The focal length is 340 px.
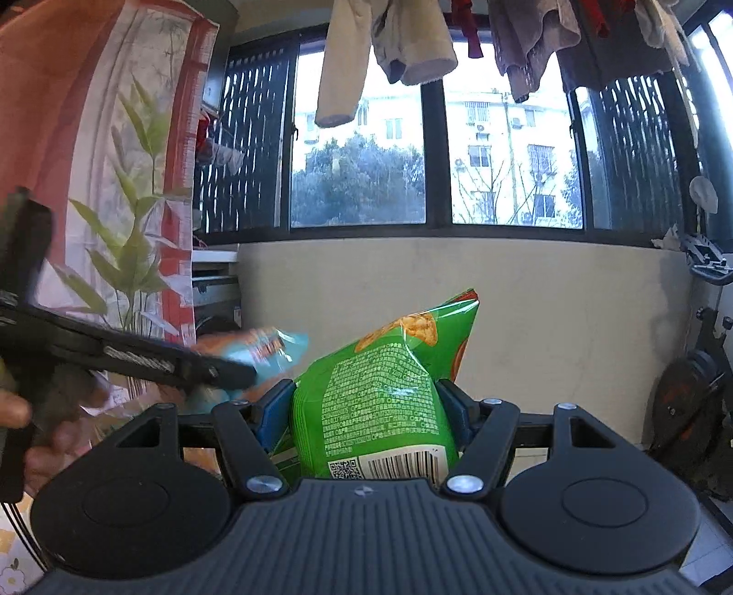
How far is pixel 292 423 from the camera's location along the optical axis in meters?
0.114

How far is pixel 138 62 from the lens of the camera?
54.3 centimetres

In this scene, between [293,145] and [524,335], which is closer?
[524,335]

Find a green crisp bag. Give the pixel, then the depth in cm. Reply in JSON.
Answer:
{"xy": [380, 384], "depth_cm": 11.0}

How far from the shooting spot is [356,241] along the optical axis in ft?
4.635

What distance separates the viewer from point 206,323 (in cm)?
124.6

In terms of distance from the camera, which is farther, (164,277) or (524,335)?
(524,335)

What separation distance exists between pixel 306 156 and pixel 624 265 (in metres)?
1.578

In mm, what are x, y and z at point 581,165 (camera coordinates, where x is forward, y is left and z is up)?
(1291, -1023, 660)

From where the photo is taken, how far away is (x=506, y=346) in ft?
4.338

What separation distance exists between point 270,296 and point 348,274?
1.212 ft

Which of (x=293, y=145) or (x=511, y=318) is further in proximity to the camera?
(x=293, y=145)

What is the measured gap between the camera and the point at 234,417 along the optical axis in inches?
3.29

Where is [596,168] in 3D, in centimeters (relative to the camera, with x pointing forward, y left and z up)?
(128.9, -112.1, 66.3)

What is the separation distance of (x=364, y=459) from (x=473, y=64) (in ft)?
6.054

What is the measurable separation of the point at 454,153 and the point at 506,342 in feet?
2.863

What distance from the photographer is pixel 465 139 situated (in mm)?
1408

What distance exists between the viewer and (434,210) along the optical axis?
1473 mm
